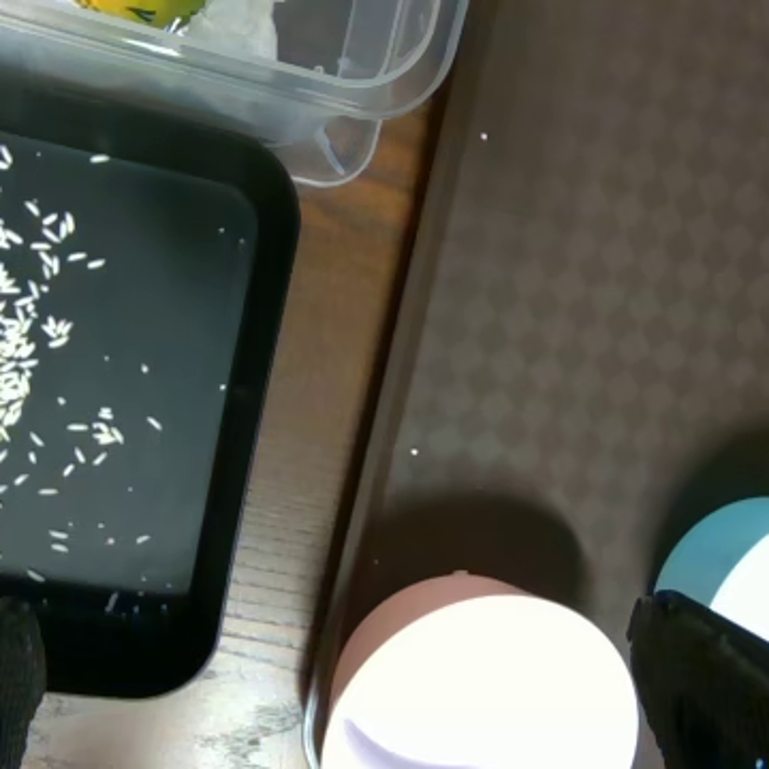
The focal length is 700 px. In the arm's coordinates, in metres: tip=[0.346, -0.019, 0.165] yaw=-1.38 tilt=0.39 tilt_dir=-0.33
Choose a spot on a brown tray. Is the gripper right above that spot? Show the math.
Brown tray: pixel (622, 383)
Spot straight below the gripper: (240, 423)
Offset right in the image ≈ 0.159 m
Offset up in the image ≈ 0.012 m
Image right, in the arm's axes = (cos(yaw), sin(yaw)) = (cos(-1.38), sin(-1.38)) = (0.190, -0.982)
Image up, in the arm's axes = (-sin(yaw), cos(yaw)) = (0.982, 0.190)
Move = offset right × image right + offset up × image up = 0.159 × (0.190, -0.982) + 0.012 × (0.982, 0.190) = (0.042, -0.154) m
New position = tip + move = (0.346, -0.019) + (0.042, -0.154) = (0.388, -0.173) m
Distance to move = √(0.042² + (-0.154)²) = 0.160 m
Lined up (within 0.02 m)? 0.160 ≥ 0.02, so no
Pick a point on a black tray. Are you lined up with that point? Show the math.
Black tray: pixel (186, 206)
Spot straight below the gripper: (240, 423)
Offset right in the image ≈ -0.018 m
Offset up in the image ≈ 0.079 m
Image right, in the arm's axes = (cos(yaw), sin(yaw)) = (cos(-1.38), sin(-1.38)) = (0.190, -0.982)
Image up, in the arm's axes = (-sin(yaw), cos(yaw)) = (0.982, 0.190)
Move = offset right × image right + offset up × image up = -0.018 × (0.190, -0.982) + 0.079 × (0.982, 0.190) = (0.074, 0.033) m
New position = tip + move = (0.346, -0.019) + (0.074, 0.033) = (0.420, 0.014) m
Distance to move = √(0.074² + 0.033²) = 0.081 m
Lined up (within 0.02 m)? 0.081 ≥ 0.02, so no
